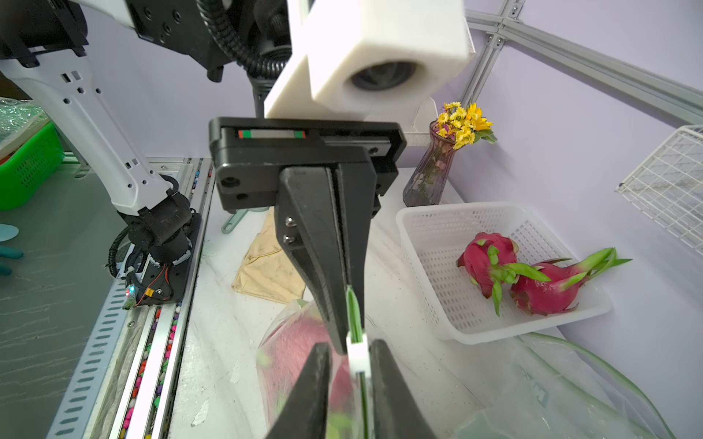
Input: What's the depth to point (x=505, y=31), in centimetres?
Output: Roughly 60 centimetres.
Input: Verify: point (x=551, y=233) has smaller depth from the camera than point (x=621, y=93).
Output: No.
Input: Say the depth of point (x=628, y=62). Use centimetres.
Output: Roughly 41 centimetres.
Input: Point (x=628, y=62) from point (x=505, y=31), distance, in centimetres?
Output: Roughly 28 centimetres.
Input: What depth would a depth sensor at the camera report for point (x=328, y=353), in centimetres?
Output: Roughly 9 centimetres.
